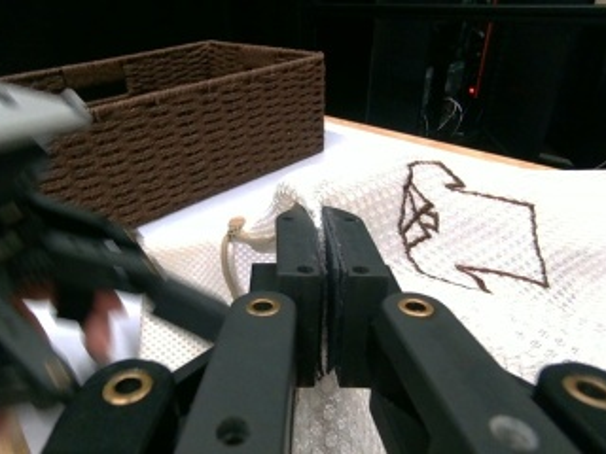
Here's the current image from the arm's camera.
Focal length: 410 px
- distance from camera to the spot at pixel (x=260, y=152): 47 centimetres
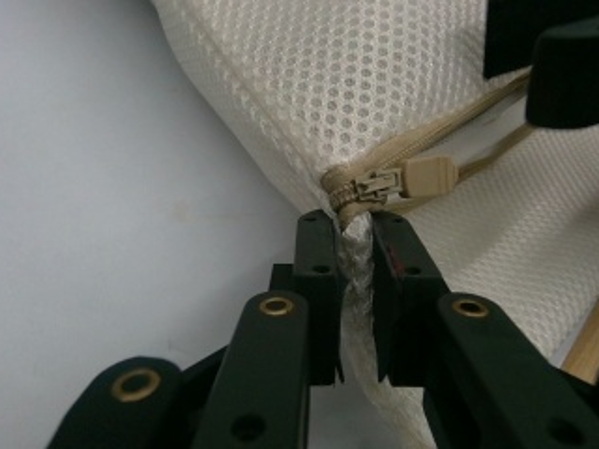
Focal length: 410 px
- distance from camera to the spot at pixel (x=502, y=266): 14 centimetres
